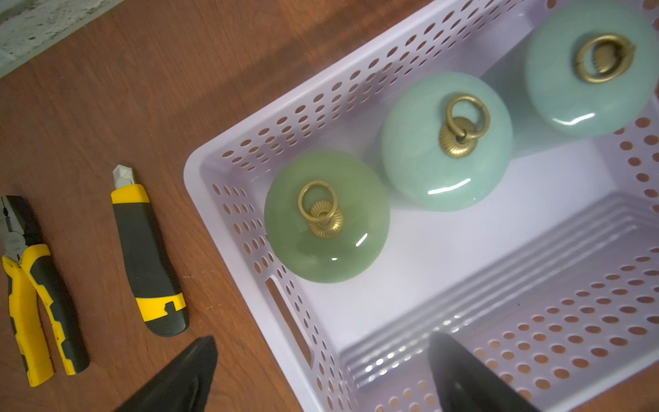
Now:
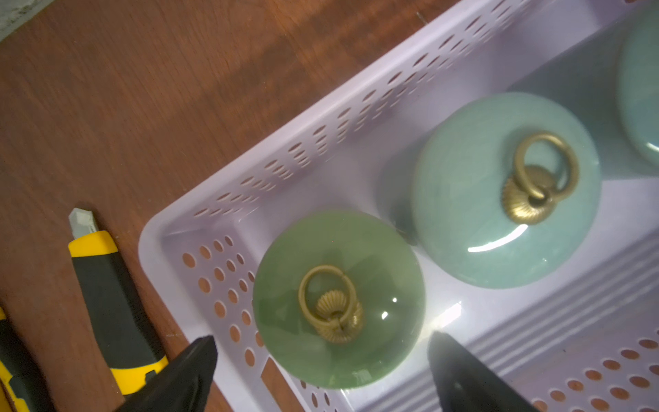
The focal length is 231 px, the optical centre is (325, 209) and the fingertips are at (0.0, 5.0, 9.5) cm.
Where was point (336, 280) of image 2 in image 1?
[325, 192]
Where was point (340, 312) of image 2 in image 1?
[326, 212]
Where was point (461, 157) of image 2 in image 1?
[413, 112]
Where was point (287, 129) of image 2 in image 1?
[295, 92]
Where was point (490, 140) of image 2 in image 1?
[431, 101]
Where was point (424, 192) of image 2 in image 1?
[388, 137]
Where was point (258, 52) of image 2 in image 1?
[274, 49]
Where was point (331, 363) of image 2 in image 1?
[317, 254]
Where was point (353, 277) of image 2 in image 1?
[336, 190]
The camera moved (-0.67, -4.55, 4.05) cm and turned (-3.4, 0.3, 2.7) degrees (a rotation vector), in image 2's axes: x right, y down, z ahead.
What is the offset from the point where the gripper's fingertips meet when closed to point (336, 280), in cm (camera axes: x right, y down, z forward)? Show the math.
Same point in image 1: (325, 192)
Lens distortion: small
With the camera's turn undone = (325, 192) rotated by (3.4, -0.3, -2.7) degrees = (323, 178)
Parallax in y = 178 - 280 = -102 px
Pixels from centre = 178 - 209 = -31 px
Depth = (focal length * move down - pixels from centre * move ahead) / parallax = (231 * (-4.55) - (-31) * 4.05) / (-102) = (-1051.05 - (-125.55)) / (-102) = -925.5 / (-102) = 9.1 cm
Right of the camera ~ 0.5 cm
Down from the camera ~ 2.6 cm
From the fingertips = (right, down, depth) - fingertips = (0.5, 2.6, 9.1) - (0.0, 5.0, 9.5) = (0.5, -2.4, -0.4) cm
If I closed now, would that point be between the fingertips? no
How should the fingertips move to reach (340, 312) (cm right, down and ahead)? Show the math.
Same point in image 1: (326, 212)
Lens distortion: small
With the camera's turn undone = (326, 212) rotated by (3.4, -0.3, -2.7) degrees = (325, 198)
Parallax in y = 198 - 312 = -114 px
Pixels from centre = 198 - 209 = -11 px
Depth = (focal length * move down - pixels from centre * move ahead) / parallax = (231 * (-4.55) - (-11) * 4.05) / (-114) = (-1051.05 - (-44.55)) / (-114) = -1006.5 / (-114) = 8.8 cm
Right of the camera ~ 0.6 cm
Down from the camera ~ 3.7 cm
From the fingertips = (right, down, depth) - fingertips = (0.6, 3.7, 8.8) - (0.0, 5.0, 9.5) = (0.6, -1.3, -0.7) cm
If I closed now, would that point be between the fingertips? maybe
